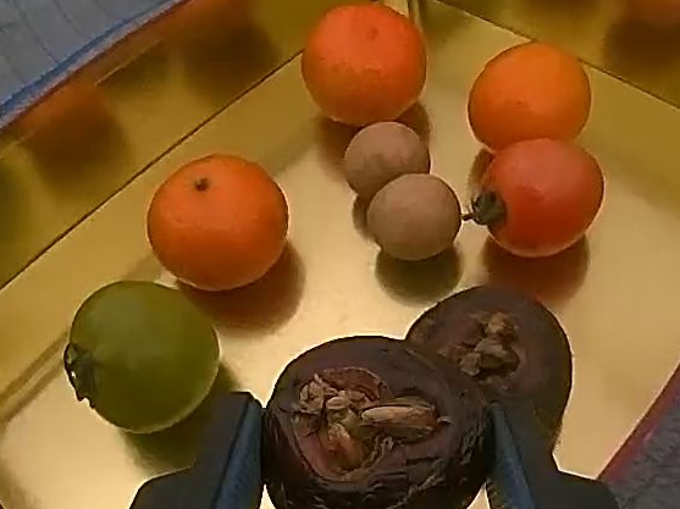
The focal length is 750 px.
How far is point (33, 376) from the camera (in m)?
0.199
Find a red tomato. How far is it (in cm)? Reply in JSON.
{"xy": [540, 199], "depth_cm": 19.2}
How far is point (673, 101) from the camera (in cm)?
24.1
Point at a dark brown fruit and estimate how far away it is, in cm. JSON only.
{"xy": [377, 447], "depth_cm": 11.0}
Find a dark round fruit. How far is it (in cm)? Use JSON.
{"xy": [499, 337], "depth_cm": 16.2}
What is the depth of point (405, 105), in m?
0.237
